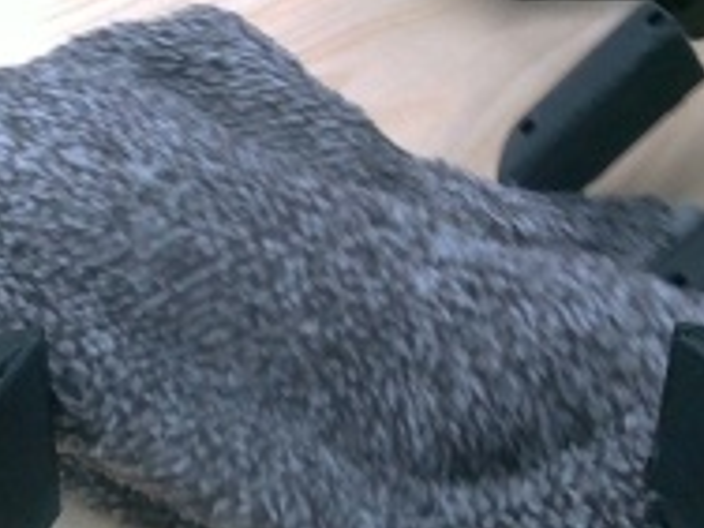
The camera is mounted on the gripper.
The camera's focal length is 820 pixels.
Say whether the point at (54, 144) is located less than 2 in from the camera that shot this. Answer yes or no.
No.
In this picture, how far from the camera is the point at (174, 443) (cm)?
9.6 cm.
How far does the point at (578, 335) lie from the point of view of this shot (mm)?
104 mm.
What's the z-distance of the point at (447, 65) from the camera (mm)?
212 mm.
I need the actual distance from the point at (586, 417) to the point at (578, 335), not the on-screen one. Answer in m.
0.010 m.
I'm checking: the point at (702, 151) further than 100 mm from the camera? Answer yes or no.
Yes.
